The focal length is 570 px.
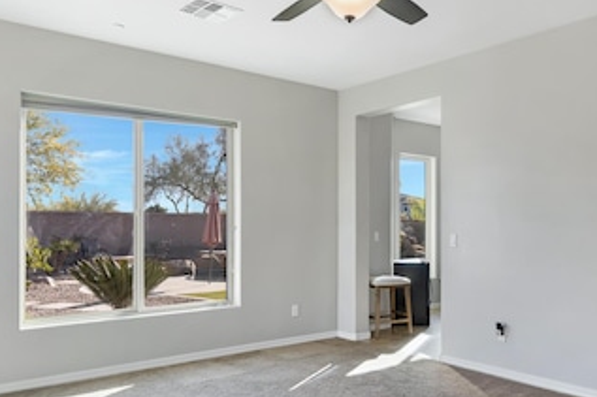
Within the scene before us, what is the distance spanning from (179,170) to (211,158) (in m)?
0.36

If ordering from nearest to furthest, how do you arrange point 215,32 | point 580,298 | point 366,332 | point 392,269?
point 580,298
point 215,32
point 366,332
point 392,269

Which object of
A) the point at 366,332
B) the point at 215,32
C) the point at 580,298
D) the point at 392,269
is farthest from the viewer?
the point at 392,269

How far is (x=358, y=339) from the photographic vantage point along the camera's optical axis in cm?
618

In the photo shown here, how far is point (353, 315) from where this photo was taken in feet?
20.4

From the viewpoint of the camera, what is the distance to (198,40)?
5.00 metres

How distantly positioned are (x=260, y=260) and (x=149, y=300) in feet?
3.78

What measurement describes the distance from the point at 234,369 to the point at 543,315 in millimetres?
2664

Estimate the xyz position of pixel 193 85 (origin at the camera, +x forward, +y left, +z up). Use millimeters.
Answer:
(5603, 947, 1031)

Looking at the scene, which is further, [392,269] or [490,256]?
[392,269]

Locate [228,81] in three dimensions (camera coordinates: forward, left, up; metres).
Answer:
(5.83, 0.64, 1.12)

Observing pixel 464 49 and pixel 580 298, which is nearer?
pixel 580 298

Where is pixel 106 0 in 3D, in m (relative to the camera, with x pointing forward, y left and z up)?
(4.21, 1.27, 1.32)

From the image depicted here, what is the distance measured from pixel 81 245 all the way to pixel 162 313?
3.05 ft

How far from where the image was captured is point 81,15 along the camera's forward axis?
14.9ft

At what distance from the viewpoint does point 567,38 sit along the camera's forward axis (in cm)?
424

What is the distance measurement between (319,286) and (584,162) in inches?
126

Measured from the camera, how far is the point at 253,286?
586 centimetres

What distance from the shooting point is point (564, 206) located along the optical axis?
4.19 m

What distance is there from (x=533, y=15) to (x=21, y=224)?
4.17 meters

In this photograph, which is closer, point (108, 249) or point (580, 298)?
point (580, 298)

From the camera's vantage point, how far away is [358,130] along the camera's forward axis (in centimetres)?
632

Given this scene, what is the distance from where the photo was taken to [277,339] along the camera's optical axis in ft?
19.6
